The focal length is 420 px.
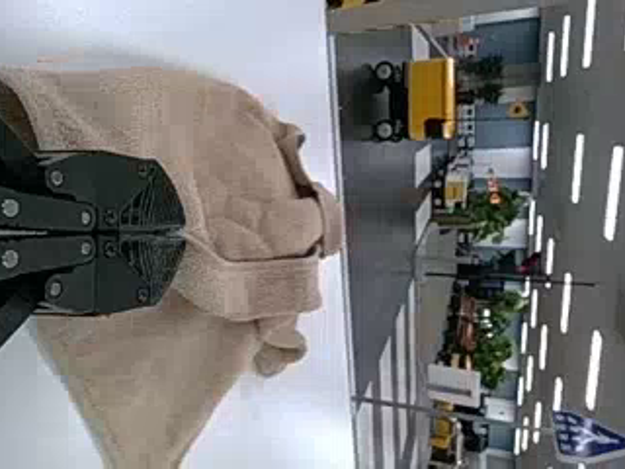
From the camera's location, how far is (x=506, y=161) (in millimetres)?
12319

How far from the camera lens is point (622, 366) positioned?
5.063m

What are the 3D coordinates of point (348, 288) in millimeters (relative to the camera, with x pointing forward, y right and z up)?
(3414, 294, -433)

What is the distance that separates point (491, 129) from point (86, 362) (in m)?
13.670

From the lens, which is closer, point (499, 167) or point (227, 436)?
point (227, 436)

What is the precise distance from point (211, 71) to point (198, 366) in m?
0.235

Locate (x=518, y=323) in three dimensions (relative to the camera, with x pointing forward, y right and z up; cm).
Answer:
(1132.7, 562.9, -242.6)

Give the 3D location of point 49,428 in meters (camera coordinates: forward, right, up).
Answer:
(0.230, -0.141, -0.104)

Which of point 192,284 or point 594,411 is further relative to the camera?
point 594,411

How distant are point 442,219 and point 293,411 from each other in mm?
8615

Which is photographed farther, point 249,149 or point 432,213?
point 432,213

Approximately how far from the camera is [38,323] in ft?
0.724

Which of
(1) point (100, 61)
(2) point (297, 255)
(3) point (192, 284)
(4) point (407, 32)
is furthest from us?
(4) point (407, 32)

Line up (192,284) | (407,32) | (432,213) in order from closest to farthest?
1. (192,284)
2. (407,32)
3. (432,213)

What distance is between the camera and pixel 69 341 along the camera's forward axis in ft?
0.775

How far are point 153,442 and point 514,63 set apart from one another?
13.996 m

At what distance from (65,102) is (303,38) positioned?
358mm

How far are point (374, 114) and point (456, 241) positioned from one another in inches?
251.33

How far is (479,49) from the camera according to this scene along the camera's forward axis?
11994 mm

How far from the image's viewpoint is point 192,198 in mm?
295

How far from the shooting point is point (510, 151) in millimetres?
12317

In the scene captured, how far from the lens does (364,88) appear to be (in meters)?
3.785

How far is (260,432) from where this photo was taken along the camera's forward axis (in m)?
0.440
